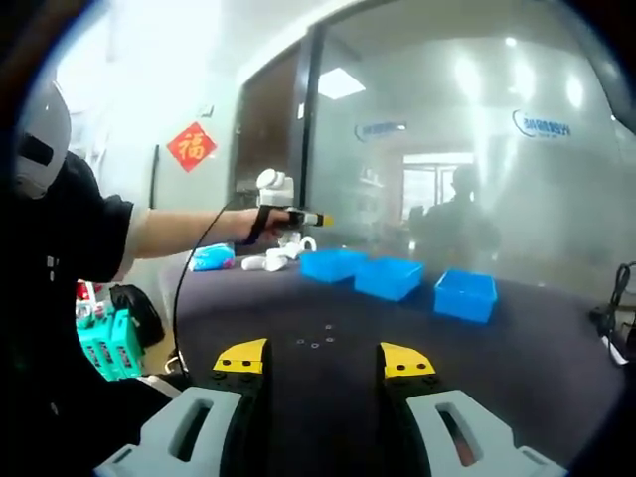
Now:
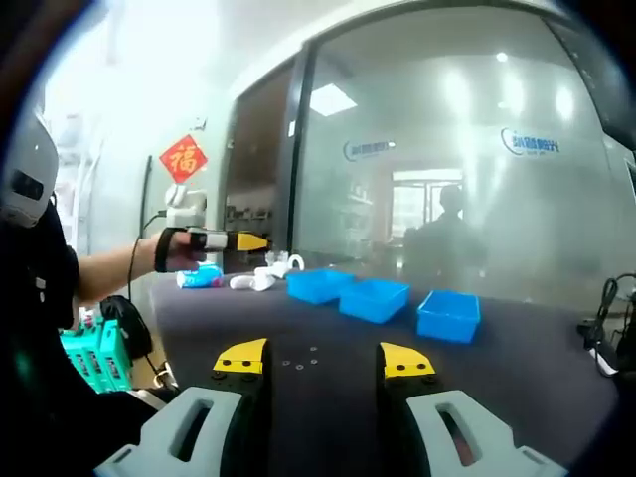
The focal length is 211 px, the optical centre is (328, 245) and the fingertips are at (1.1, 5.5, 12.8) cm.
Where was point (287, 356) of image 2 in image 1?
[301, 335]
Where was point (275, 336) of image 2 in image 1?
[289, 316]
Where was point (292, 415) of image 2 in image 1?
[297, 406]
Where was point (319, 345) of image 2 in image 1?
[335, 323]
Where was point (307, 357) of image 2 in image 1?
[322, 335]
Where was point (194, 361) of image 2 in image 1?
[205, 345]
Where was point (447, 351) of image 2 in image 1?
[463, 331]
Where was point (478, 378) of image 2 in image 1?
[492, 362]
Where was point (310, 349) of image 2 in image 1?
[325, 327]
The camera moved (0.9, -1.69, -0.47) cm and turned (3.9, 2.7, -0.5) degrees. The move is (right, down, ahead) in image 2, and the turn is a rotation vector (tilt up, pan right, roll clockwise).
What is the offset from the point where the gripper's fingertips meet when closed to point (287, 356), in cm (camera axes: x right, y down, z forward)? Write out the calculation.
In image 1: (301, 335)
Lens distortion: too large to triangulate
Depth ≈ 26.8 cm
Right of the camera ≈ -5.8 cm
Down from the camera ≈ 15.9 cm
Offset = (right, down, depth) − fingertips = (-5.8, 15.9, 26.8) − (1.1, 5.5, 12.8) = (-6.9, 10.4, 14.0) cm
Would closing now pinch that exact spot? no
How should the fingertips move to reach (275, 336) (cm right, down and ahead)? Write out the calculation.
In image 1: (289, 316)
Lens distortion: small
Corrected for the turn = (289, 316) rotated by (-3.9, -2.7, 0.5) degrees = (277, 333)
Disparity in y = 333 − 336 = -3 px, too small to triangulate
Depth ≈ 32.7 cm
Right of the camera ≈ -8.9 cm
Down from the camera ≈ 15.4 cm
Offset = (right, down, depth) − fingertips = (-8.9, 15.4, 32.7) − (1.1, 5.5, 12.8) = (-10.0, 9.9, 19.9) cm
Would closing now pinch that exact spot? no
